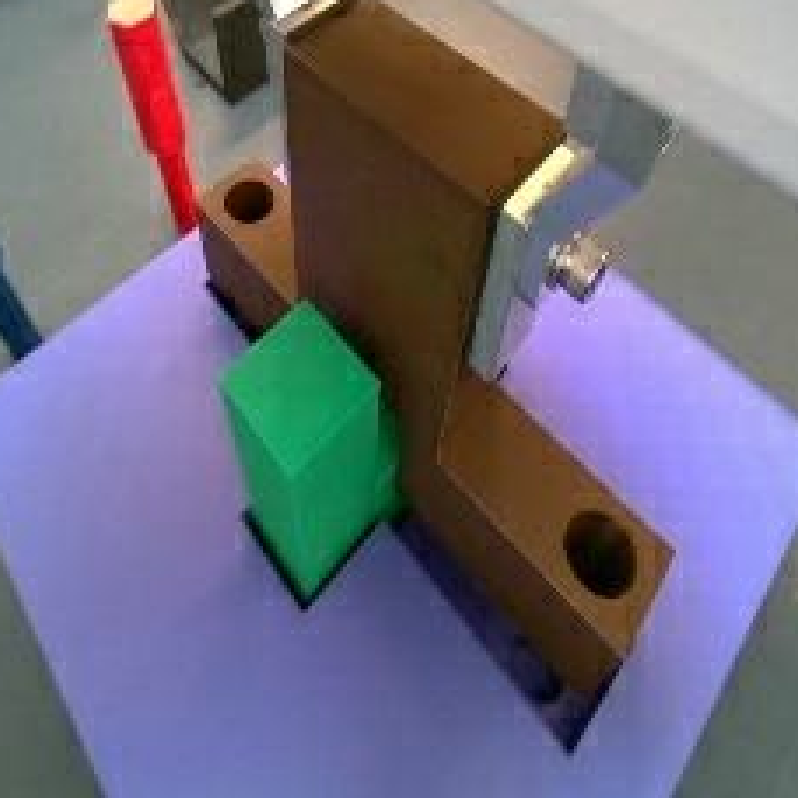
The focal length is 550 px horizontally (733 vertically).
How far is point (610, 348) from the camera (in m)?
0.215
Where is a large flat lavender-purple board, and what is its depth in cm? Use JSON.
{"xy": [120, 484], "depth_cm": 18.8}
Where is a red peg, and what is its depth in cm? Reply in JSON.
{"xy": [155, 99], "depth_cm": 25.8}
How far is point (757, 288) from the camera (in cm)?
29.9
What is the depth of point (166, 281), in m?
0.230
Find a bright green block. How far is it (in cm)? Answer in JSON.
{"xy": [306, 439], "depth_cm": 13.1}
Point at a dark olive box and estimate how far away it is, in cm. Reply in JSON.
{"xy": [201, 36], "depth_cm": 39.8}
